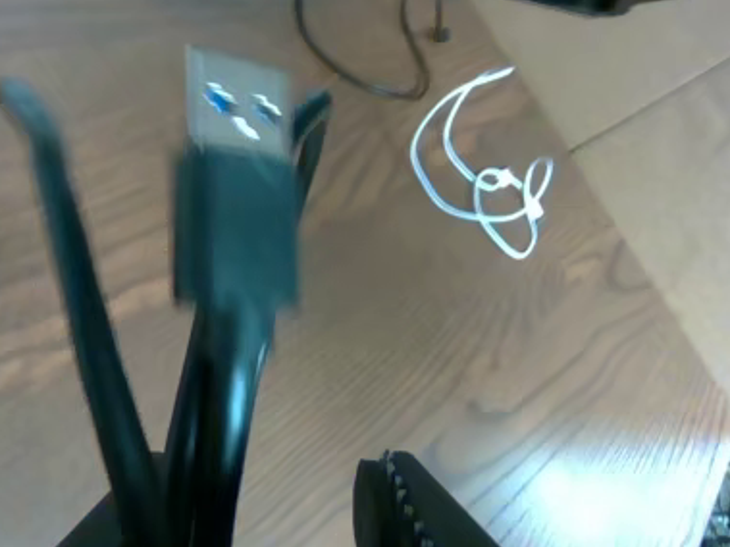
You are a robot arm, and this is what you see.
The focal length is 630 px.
**How far is the point at 54,37 from where the picture was taken in metres?**
0.395 m

**Estimate the camera's range to the point at 655,257. Report lengths in metres.**
0.813 m

**I'm trying to figure out if the point at 488,401 or the point at 278,482 is closer to the camera. Which?**
The point at 278,482

**Does the point at 110,526 fall at a range of less than 0.16 m from the camera?**
Yes

**Guess how far the point at 703,156 is from the lens. Report lengths in metres.**
0.740 m

**What's the camera's distance to the point at 586,282 in metres?**
0.720 m

